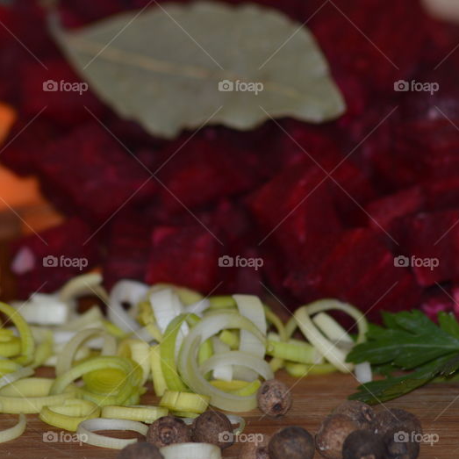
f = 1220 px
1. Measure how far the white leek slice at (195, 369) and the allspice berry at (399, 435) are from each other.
About 1 in.
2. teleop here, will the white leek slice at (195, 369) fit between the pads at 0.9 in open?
Yes
